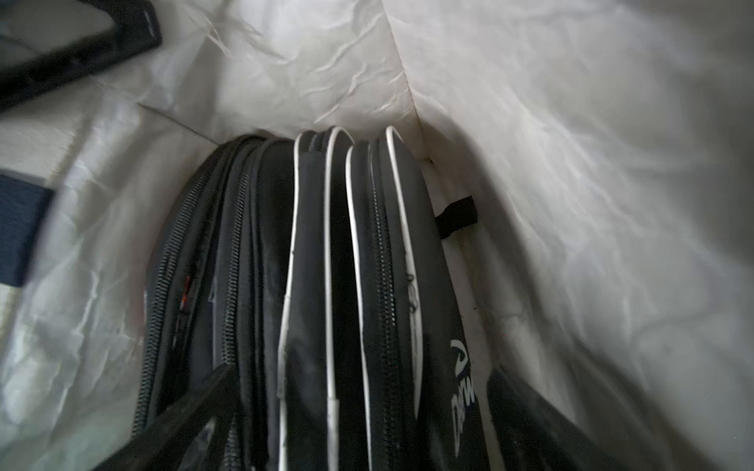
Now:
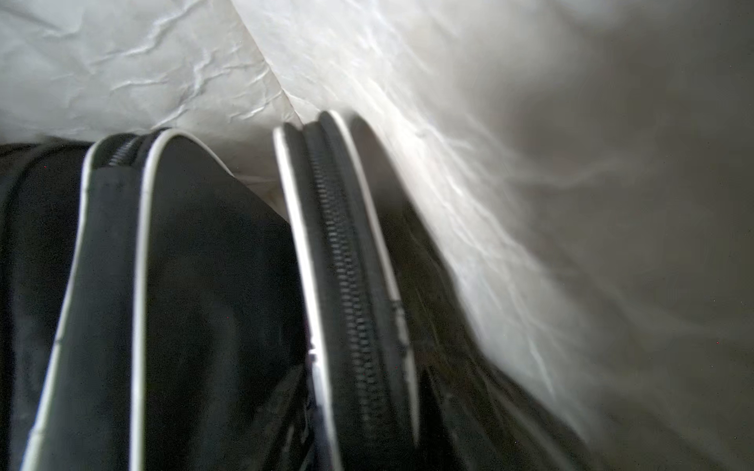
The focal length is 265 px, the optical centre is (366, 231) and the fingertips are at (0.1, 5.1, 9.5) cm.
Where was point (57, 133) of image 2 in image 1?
[260, 126]
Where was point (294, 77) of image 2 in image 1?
[425, 79]
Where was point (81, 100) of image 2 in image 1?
[281, 104]
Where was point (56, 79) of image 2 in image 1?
[273, 91]
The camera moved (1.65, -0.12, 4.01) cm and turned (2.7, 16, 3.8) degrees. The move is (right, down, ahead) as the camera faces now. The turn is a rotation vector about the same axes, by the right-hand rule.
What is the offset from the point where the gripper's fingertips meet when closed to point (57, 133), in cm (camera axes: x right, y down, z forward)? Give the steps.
In image 1: (260, 126)
Lens distortion: small
With the camera's turn undone = (260, 126) rotated by (-2.7, -16, -3.8) degrees = (156, 134)
Parallax in x = 156 - 57 = 99 px
Pixels from centre = 156 - 366 = -210 px
Depth = (focal length * move right - pixels from centre * move ahead) / parallax = (265 * 1.65 - (-210) * 4.01) / 99 = (437.25 - (-842.1)) / 99 = 1279.35 / 99 = 12.9 cm
Right of the camera ~ -15.1 cm
Down from the camera ~ -4.5 cm
From the fingertips = (right, down, depth) - fingertips = (-15.1, -4.5, 12.9) - (0.1, 5.1, 9.5) = (-15.2, -9.6, 3.4) cm
Between the fingers? no
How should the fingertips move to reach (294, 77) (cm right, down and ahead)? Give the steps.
In image 1: (425, 79)
Lens distortion: small
With the camera's turn undone = (425, 79) rotated by (-2.7, -16, -3.8) degrees = (340, 97)
Parallax in x = 340 - 294 = 46 px
Pixels from centre = 340 - 366 = -26 px
Depth = (focal length * move right - pixels from centre * move ahead) / parallax = (265 * 1.65 - (-26) * 4.01) / 46 = (437.25 - (-104.26)) / 46 = 541.51 / 46 = 11.8 cm
Right of the camera ~ -3.2 cm
Down from the camera ~ -6.4 cm
From the fingertips = (right, down, depth) - fingertips = (-3.2, -6.4, 11.8) - (0.1, 5.1, 9.5) = (-3.3, -11.5, 2.3) cm
Between the fingers? no
